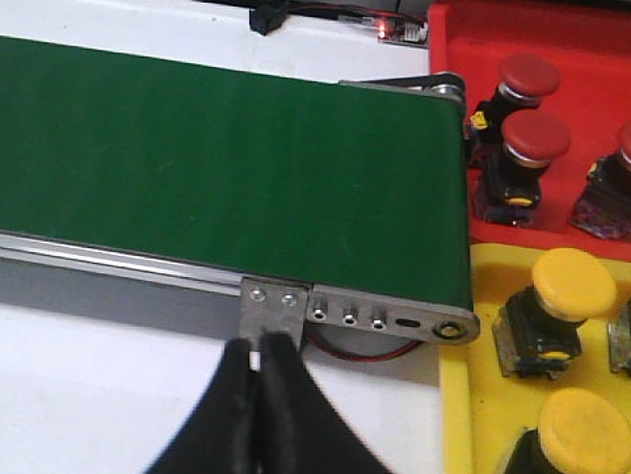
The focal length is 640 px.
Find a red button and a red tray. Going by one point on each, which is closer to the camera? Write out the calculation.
Red button: pixel (529, 75), depth ≈ 40.0 cm
Red tray: pixel (614, 58), depth ≈ 53.0 cm
Compare the depths: 40.0 < 53.0
Answer: red button
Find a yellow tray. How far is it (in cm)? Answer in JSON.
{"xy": [488, 406], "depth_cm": 34.1}
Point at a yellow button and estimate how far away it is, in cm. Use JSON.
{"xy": [588, 441], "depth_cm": 25.5}
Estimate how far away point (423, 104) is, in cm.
38.9
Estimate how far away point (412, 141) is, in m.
0.37
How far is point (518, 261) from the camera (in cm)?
36.7
